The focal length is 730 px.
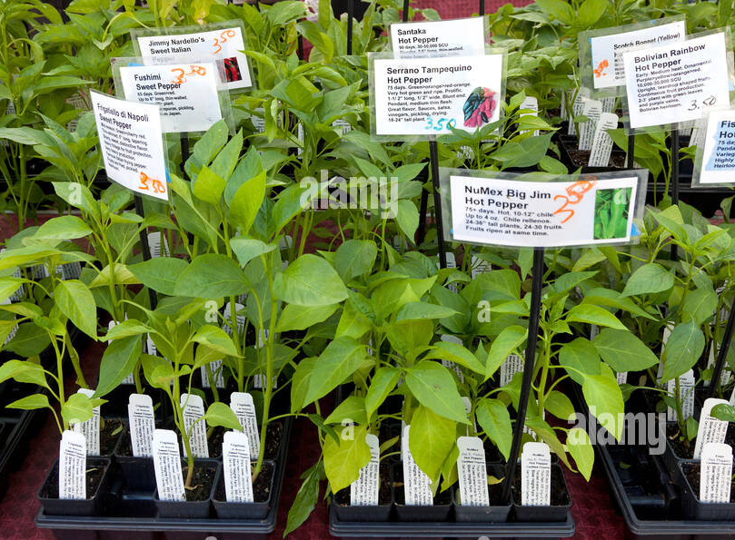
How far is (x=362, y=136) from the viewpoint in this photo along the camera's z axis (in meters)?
1.17

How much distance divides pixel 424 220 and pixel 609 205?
61cm

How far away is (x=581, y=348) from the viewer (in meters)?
0.99

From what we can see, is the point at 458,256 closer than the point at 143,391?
No

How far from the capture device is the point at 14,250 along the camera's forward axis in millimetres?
946

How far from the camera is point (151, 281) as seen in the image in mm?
996

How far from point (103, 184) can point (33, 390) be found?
62 centimetres

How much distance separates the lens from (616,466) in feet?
4.10

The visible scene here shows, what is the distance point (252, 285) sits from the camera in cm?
99

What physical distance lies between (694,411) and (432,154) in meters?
0.63

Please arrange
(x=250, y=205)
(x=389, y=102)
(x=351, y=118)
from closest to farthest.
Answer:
(x=250, y=205) < (x=389, y=102) < (x=351, y=118)

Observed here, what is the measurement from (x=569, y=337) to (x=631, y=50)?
619 millimetres

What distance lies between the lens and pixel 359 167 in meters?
1.13

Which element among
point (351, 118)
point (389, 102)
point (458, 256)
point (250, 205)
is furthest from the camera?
point (458, 256)

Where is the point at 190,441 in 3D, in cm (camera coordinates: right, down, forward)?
(-28, 27, 116)

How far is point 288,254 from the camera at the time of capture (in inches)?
50.4

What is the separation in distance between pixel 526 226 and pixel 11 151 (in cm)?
125

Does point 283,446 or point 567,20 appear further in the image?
point 567,20

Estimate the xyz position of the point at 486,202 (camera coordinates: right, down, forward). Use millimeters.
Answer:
(141, -80, 872)

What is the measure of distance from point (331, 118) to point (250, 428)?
19.9 inches

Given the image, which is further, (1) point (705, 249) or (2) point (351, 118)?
(2) point (351, 118)

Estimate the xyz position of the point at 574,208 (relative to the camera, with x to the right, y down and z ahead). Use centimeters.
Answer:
(24, -7, 84)

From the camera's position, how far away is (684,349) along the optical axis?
1.08 m
